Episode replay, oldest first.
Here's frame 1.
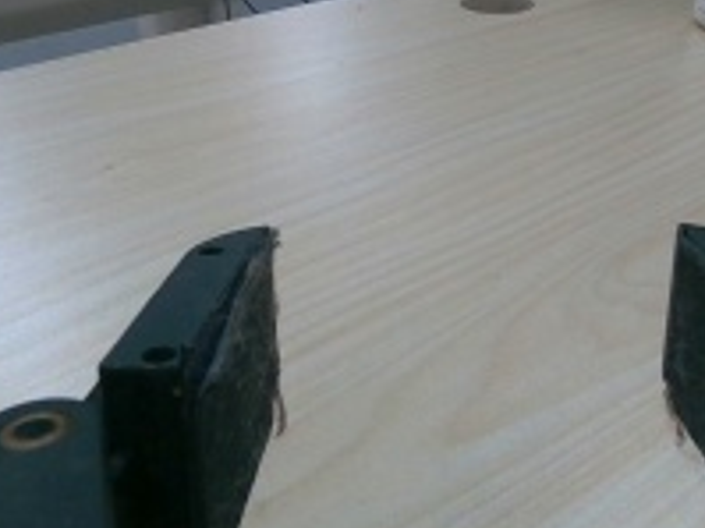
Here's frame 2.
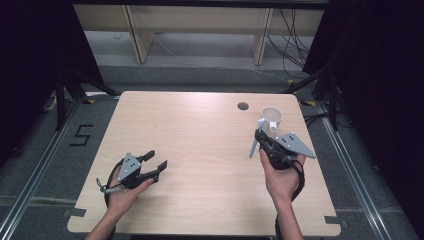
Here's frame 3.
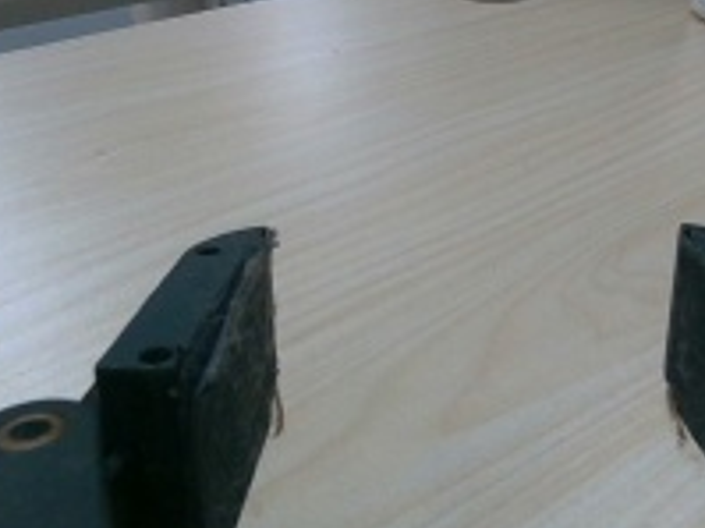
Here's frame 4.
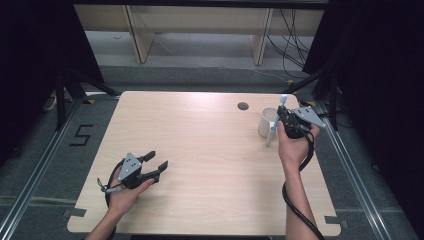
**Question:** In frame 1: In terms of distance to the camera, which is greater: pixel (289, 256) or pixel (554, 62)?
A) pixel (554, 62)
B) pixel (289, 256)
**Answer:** A

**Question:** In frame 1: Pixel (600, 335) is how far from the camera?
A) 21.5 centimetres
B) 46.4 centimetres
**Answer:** A

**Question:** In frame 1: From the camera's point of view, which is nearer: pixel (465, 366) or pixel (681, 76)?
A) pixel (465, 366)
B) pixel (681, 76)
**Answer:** A

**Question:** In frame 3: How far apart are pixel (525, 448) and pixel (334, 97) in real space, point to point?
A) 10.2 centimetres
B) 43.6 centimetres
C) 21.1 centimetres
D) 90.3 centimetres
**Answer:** C

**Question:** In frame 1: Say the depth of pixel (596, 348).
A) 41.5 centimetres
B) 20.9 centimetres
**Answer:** B

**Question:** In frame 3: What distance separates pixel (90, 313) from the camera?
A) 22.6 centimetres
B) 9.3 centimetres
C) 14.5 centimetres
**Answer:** A

